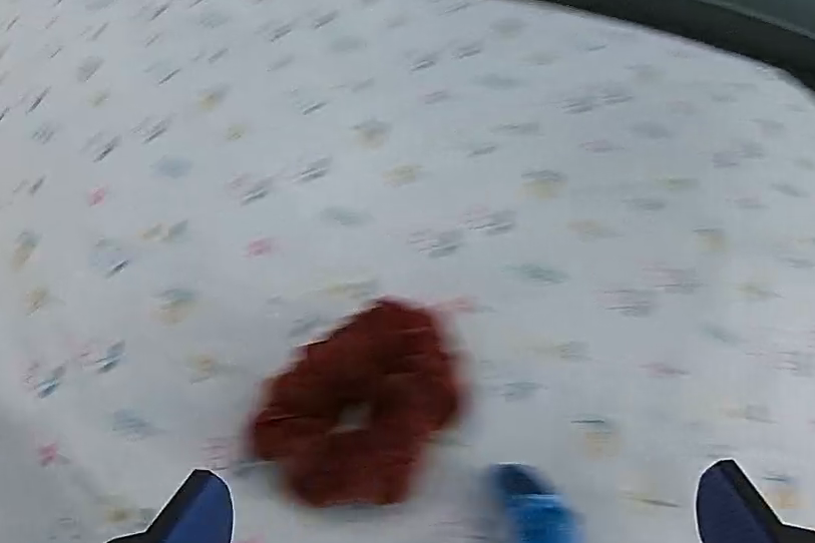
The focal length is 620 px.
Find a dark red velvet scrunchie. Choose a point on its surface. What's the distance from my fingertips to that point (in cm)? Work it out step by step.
Where the fingertips would meet: at (458, 455), depth ≈ 13.1 cm
Dark red velvet scrunchie: at (348, 423), depth ≈ 22.9 cm
Ahead = object depth - fingertip depth = 22.9 - 13.1 = 9.8 cm
Right of the fingertips ≈ -4.2 cm
Down from the fingertips ≈ 1.4 cm
Total distance = √(ahead² + right² + down²) = √(9.8² + (-4.2)² + 1.4²) = 10.8 cm
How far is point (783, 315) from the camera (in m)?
0.300
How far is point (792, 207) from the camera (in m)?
0.343
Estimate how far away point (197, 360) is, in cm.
24.5
